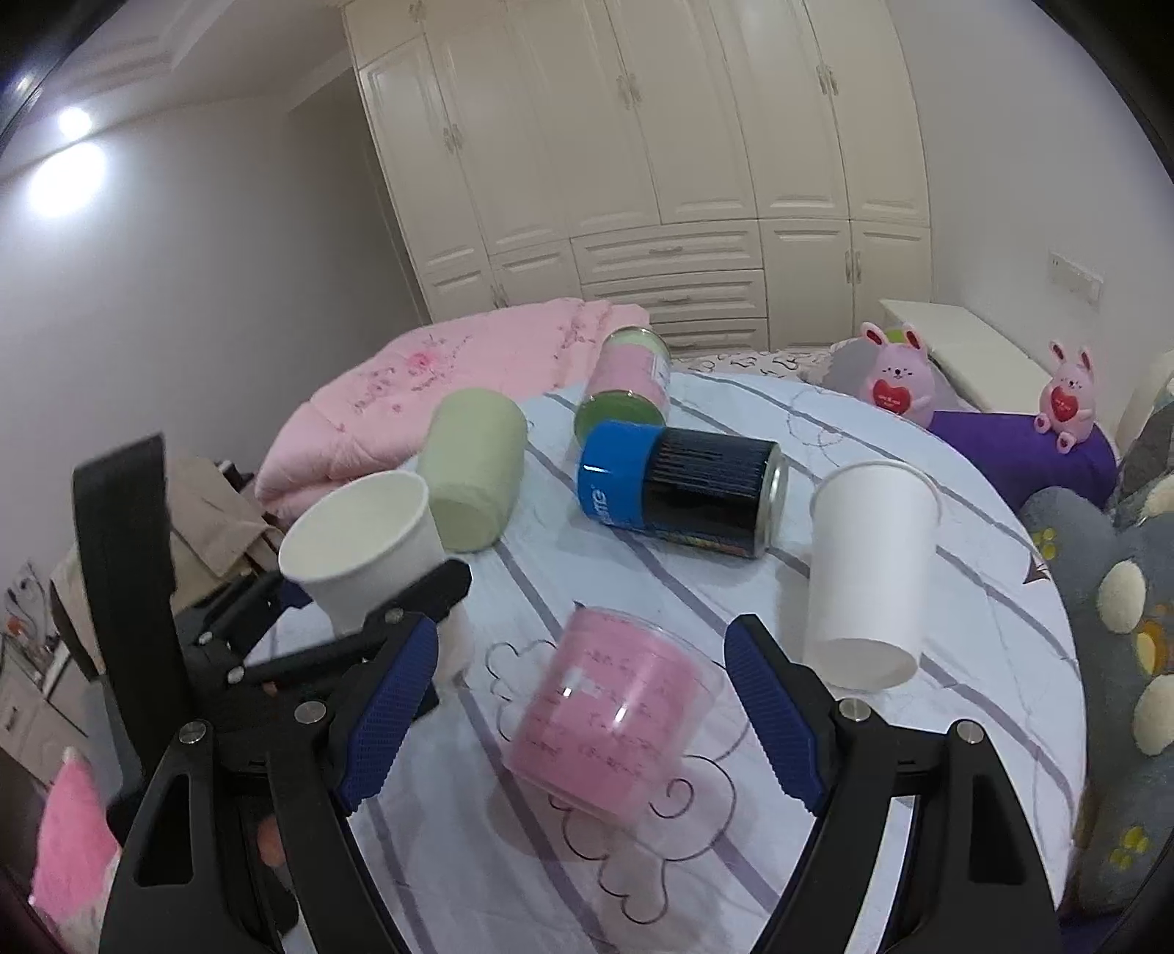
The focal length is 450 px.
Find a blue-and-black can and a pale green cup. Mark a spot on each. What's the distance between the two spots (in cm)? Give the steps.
Blue-and-black can: pixel (698, 488), depth ≈ 22.2 cm
Pale green cup: pixel (470, 459), depth ≈ 28.2 cm
Offset across the image ≈ 13.1 cm
Depth offset = 28.2 - 22.2 = 6.0 cm
Total distance = √(offset across the image² + depth offset²) = √(13.1² + 6.0²) = 14.4 cm
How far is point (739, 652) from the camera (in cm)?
10.3
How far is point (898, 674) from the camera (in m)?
0.139
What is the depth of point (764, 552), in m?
0.240
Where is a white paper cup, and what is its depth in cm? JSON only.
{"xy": [878, 511], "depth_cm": 16.1}
